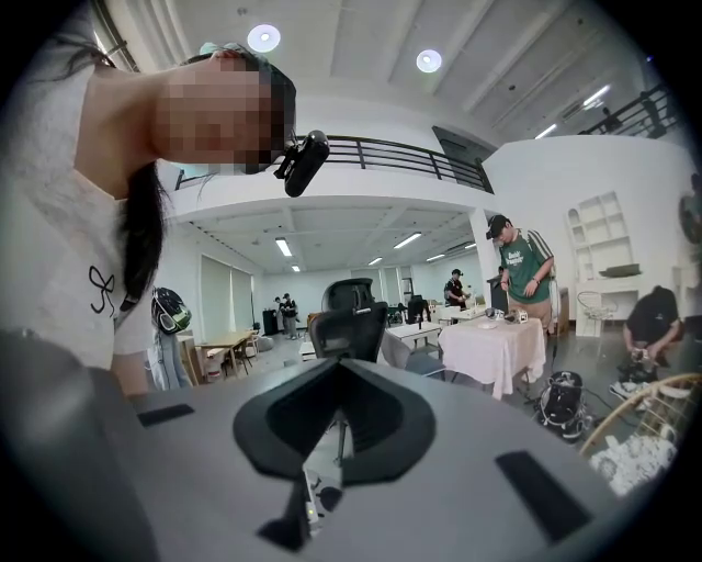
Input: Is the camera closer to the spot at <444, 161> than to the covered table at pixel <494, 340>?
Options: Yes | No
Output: No
